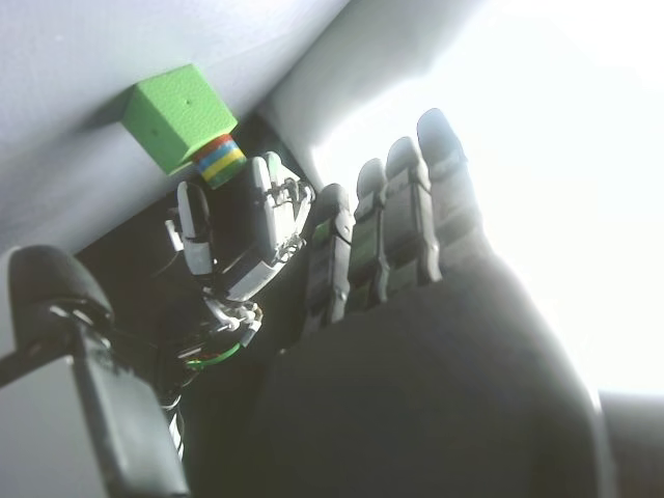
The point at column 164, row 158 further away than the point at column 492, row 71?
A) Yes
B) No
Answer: B)
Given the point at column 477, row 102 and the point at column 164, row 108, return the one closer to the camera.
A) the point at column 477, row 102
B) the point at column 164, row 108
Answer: B)
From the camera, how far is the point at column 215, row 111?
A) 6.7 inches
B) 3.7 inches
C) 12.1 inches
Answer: C)
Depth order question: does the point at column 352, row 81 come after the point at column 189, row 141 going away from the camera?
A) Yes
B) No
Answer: A)
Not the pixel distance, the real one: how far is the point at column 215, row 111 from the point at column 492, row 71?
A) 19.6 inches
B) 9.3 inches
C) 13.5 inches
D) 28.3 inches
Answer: C)
